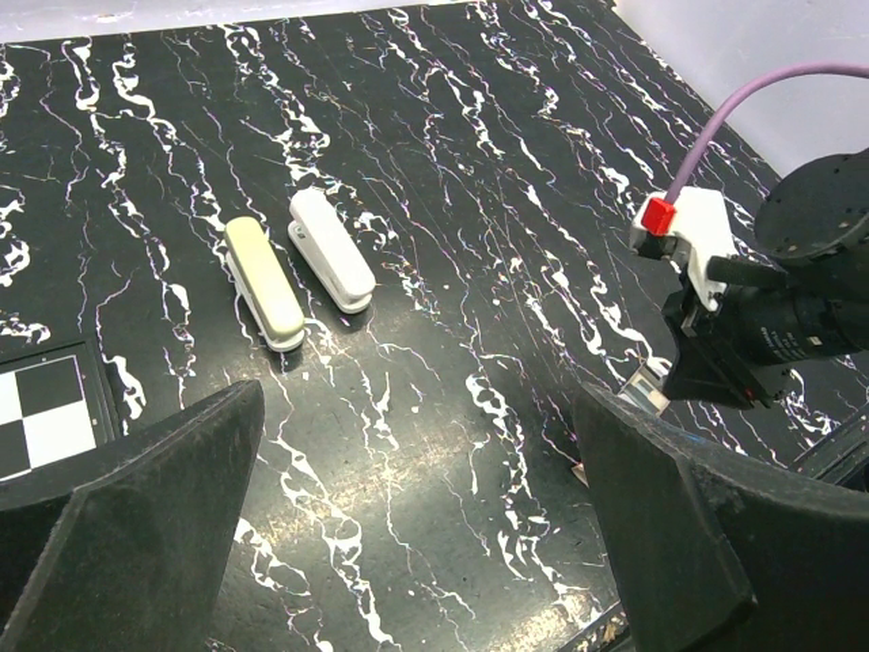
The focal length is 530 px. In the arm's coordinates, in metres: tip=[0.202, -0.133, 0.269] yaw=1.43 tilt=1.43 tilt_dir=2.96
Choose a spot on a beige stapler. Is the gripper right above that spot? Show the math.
Beige stapler: pixel (264, 283)
Spot straight below the gripper: (328, 547)
Gap right in the image ≈ -0.070 m
Gap up in the image ≈ 0.177 m
Image right, in the arm's axes = (cos(yaw), sin(yaw)) = (cos(1.43), sin(1.43)) = (0.140, 0.990)
Image up, in the arm's axes = (-sin(yaw), cos(yaw)) = (-0.990, 0.140)
Move = gap right * image right + gap up * image up = -0.070 * (0.140, 0.990) + 0.177 * (-0.990, 0.140) = (-0.185, -0.045) m
New position = tip + move = (0.202, -0.133) + (-0.185, -0.045) = (0.017, -0.178) m
Distance to move = sqrt((-0.185)^2 + (-0.045)^2) = 0.190 m
Lined up (within 0.02 m)? 0.190 >= 0.02, so no
